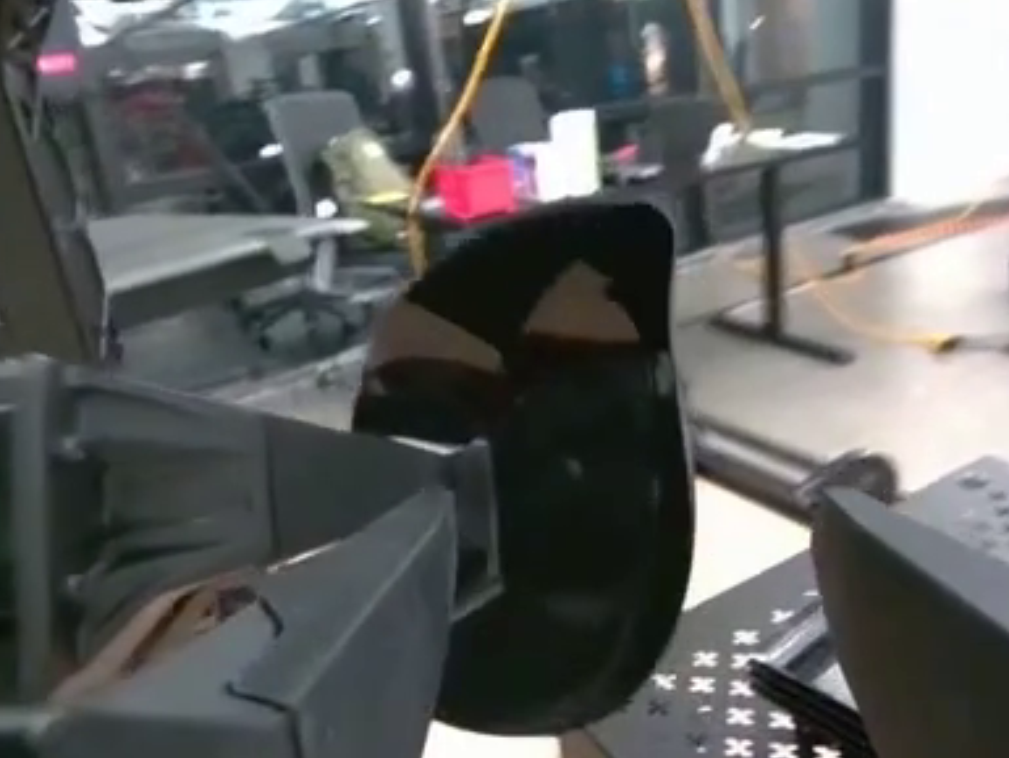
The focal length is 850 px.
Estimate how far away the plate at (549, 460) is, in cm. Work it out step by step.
Real size ≈ 9.0 cm
Edge pixels: (502, 219), (547, 731)
Size in pixels = sqrt((547 - 502)^2 + (731 - 219)^2) = 514 px
Depth = focal length * real size / size in pixels = 850 * 9.0 / 514 = 14.9 cm
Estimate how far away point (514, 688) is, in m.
0.154
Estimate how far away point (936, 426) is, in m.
2.547
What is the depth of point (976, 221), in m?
4.513
